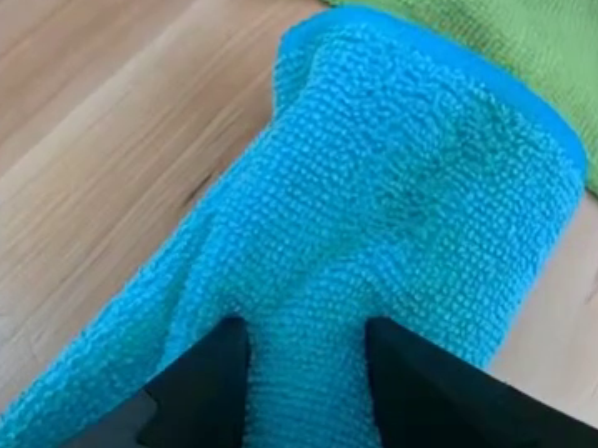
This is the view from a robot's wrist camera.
Pixel (458, 398) lies at roughly 7.1cm from the camera.
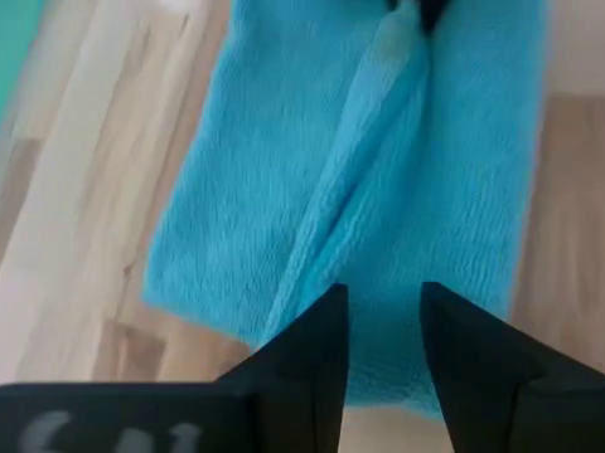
Pixel (3, 380) lies at roughly 21.5cm from the camera.
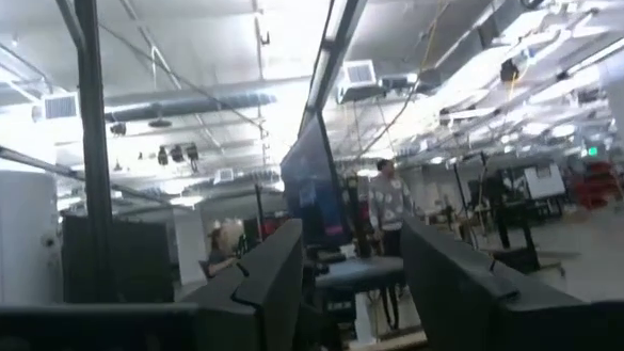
Pixel (110, 89) lies at roughly 395.3cm from the camera.
